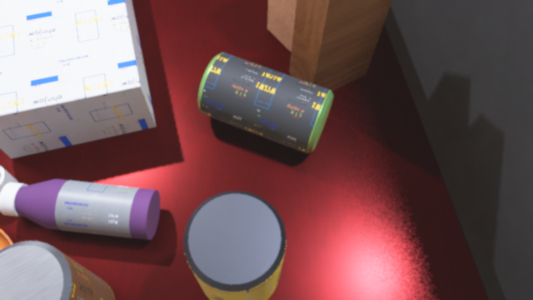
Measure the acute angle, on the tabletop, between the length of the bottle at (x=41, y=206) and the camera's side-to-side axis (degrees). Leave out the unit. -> 6
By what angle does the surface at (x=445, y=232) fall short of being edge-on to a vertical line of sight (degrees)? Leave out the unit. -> 90
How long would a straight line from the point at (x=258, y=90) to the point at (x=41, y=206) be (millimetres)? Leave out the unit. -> 219
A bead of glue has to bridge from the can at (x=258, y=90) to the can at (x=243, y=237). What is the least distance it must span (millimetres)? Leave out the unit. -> 86
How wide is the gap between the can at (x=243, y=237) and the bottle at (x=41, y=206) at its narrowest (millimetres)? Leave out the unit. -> 47
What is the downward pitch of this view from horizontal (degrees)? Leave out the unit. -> 64
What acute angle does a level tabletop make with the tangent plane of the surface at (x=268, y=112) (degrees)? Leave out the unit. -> 43
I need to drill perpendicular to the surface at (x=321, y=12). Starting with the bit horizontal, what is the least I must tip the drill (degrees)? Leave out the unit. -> 0
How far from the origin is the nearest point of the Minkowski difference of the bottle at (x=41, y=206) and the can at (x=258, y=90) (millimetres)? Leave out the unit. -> 91
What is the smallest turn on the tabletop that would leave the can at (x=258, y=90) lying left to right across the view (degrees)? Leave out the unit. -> 22
